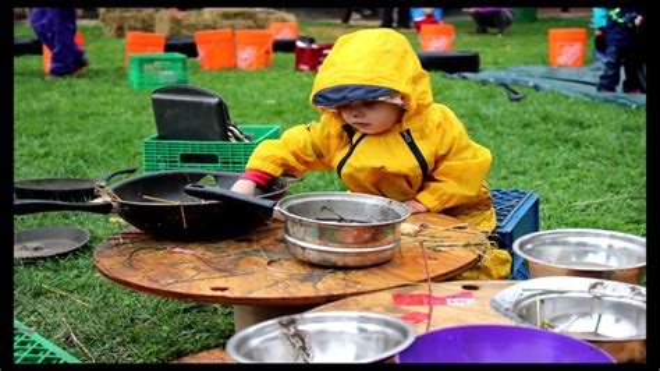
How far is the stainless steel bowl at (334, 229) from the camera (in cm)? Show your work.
Endpoints: (275, 212), (410, 212)
Physical span ≈ 34.9 cm
Span in pixels = 410 - 275 = 135 px
Focal length ≈ 870 px
Depth = focal length · physical span / span in pixels = 870 · 34.9 / 135 = 224.9 cm
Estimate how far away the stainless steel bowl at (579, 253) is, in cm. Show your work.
Endpoints: (512, 250), (645, 258)
Physical span ≈ 37.1 cm
Span in pixels = √((645 - 512)² + (258 - 250)²) = 133 px
Depth = focal length · physical span / span in pixels = 870 · 37.1 / 133 = 242.7 cm
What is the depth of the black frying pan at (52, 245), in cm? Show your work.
Endpoints: (14, 245), (90, 237)
Physical span ≈ 39.8 cm
Span in pixels = √((90 - 14)² + (245 - 237)²) = 76 px
Depth = focal length · physical span / span in pixels = 870 · 39.8 / 76 = 455.6 cm
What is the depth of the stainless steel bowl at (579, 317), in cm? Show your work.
Endpoints: (490, 303), (645, 325)
Physical span ≈ 36.4 cm
Span in pixels = √((645 - 490)² + (325 - 303)²) = 157 px
Depth = focal length · physical span / span in pixels = 870 · 36.4 / 157 = 201.7 cm
